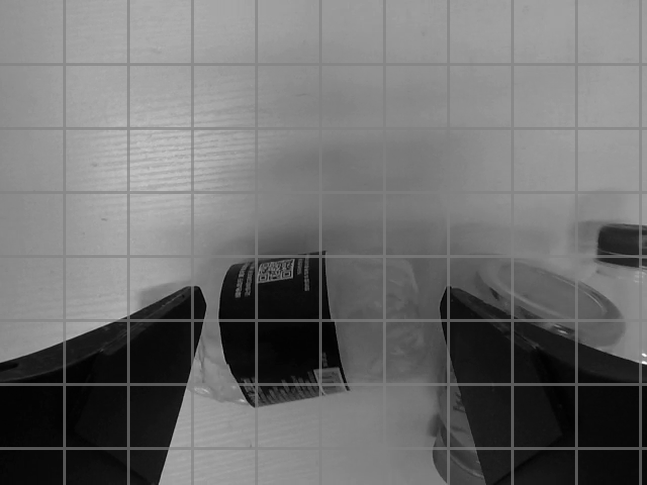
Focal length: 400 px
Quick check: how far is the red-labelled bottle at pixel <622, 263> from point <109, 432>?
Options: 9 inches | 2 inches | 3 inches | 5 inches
9 inches
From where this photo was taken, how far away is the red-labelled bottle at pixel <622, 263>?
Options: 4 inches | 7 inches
7 inches
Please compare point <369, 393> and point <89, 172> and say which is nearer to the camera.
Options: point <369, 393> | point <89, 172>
point <89, 172>
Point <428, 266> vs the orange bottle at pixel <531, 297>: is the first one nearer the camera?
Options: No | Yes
No
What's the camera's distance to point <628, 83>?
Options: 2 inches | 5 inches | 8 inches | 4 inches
8 inches
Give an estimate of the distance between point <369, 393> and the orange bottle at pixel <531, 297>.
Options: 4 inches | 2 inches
4 inches
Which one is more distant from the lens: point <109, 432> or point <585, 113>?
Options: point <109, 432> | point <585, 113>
point <585, 113>
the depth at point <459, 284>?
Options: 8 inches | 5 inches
8 inches
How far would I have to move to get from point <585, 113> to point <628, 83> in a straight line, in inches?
1 inch.
